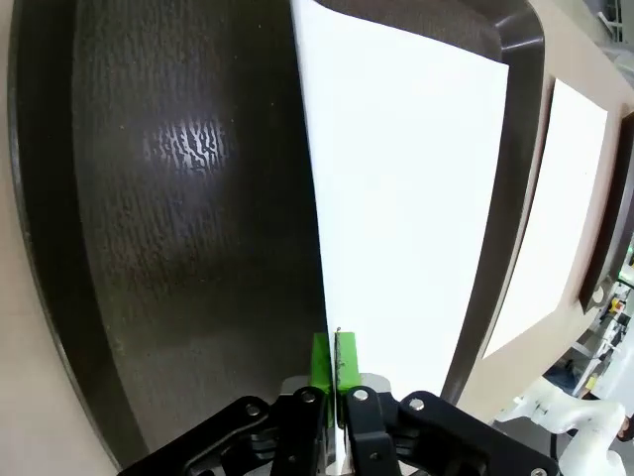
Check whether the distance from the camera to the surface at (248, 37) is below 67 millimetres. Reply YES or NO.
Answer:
NO
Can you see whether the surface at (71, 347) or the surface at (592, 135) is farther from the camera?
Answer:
It would be the surface at (592, 135).
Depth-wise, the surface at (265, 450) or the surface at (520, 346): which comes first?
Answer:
The surface at (265, 450) is closest.
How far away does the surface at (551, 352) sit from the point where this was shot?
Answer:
Close to 580 millimetres.
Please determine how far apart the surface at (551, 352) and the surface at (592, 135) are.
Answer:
The distance is about 441 millimetres.
